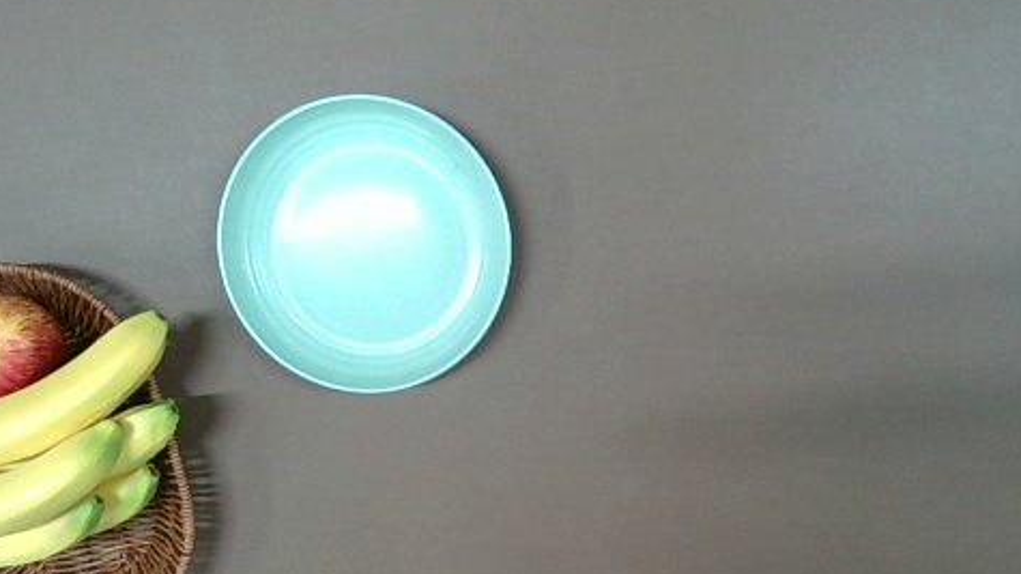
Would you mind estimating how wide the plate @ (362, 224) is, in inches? 7.8 inches
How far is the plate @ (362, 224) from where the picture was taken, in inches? 22.6 inches
